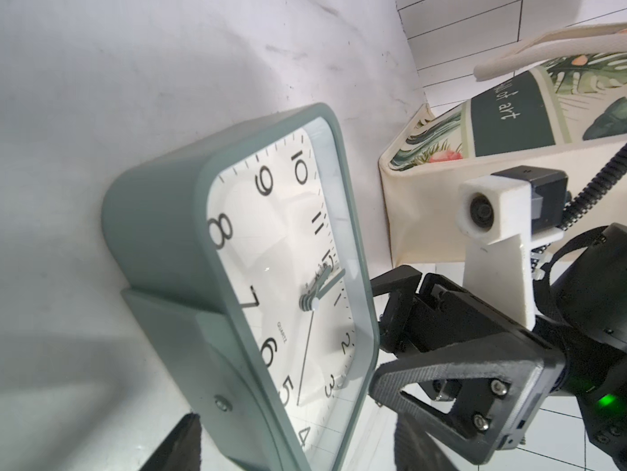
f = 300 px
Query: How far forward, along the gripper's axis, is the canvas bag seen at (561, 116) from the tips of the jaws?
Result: Still 24 cm.
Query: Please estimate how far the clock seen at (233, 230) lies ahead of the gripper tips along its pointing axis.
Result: Looks like 2 cm.
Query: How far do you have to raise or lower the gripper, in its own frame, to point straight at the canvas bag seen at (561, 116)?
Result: Move the gripper 7 cm up.
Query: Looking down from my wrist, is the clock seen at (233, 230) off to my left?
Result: yes
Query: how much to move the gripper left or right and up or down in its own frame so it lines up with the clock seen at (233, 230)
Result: The gripper should go 2 cm left and 5 cm up.
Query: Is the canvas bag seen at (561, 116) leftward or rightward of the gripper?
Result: Right.
